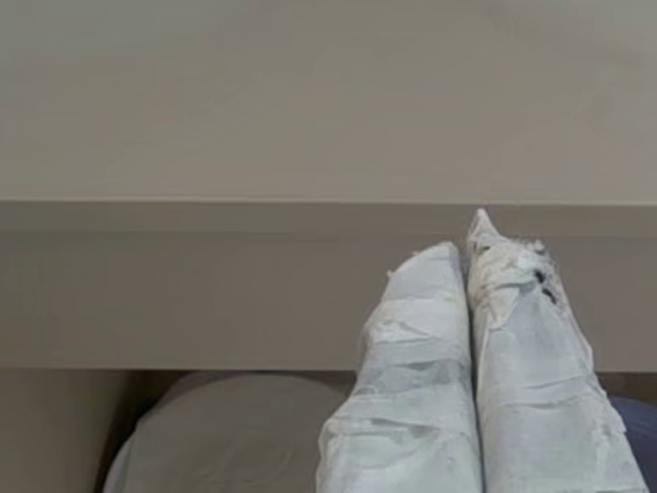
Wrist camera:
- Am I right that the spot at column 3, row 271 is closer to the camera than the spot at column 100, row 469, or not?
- yes
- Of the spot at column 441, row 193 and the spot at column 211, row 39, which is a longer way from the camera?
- the spot at column 211, row 39
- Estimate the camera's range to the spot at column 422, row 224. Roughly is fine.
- 33cm
